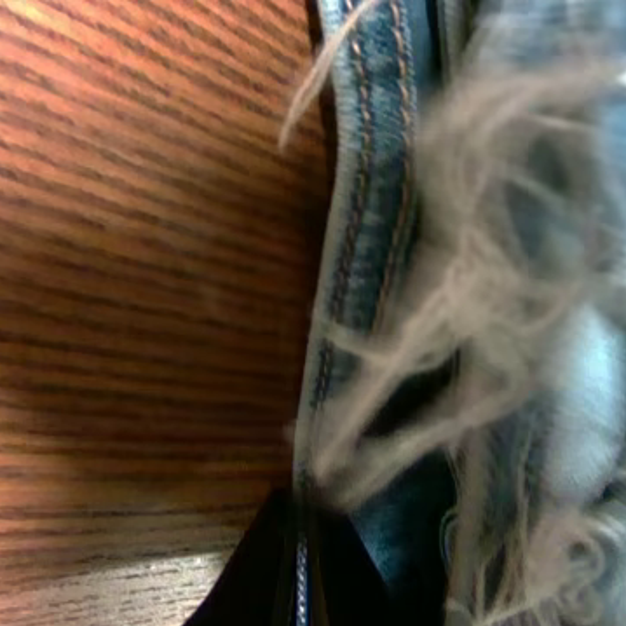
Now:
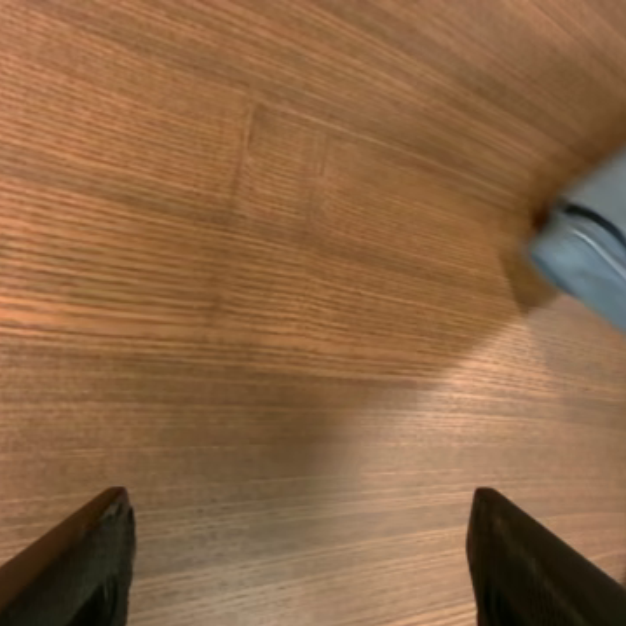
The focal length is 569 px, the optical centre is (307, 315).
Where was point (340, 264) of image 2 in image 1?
hidden
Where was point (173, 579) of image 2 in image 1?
out of view
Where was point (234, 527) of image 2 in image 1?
out of view
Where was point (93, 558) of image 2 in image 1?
on the gripper
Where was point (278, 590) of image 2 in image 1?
out of view
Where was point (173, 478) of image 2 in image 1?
out of view
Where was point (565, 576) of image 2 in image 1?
on the gripper
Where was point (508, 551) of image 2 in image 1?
on the gripper
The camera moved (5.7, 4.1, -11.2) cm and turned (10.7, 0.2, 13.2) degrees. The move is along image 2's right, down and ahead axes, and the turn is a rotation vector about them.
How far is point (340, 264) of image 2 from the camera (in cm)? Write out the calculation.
Match in image 1: hidden, so can't triangulate
Depth by eye ~ 24.9 cm
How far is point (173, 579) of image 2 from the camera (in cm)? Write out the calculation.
Match in image 1: out of view, so can't triangulate
Depth by eye ~ 21.4 cm
